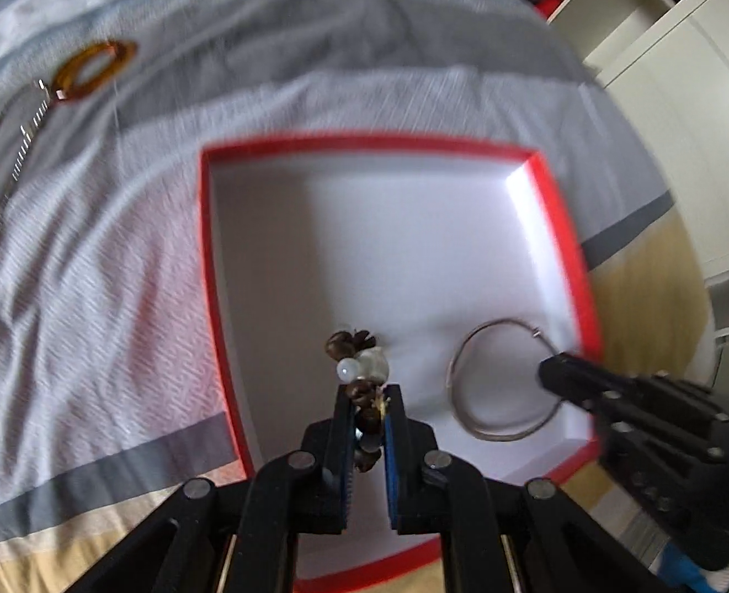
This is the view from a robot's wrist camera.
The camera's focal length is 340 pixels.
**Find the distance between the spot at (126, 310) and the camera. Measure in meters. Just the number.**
0.139

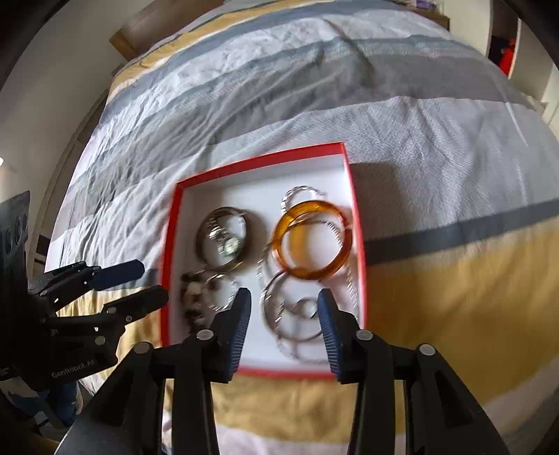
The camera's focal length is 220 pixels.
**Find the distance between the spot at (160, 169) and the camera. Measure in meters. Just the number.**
0.325

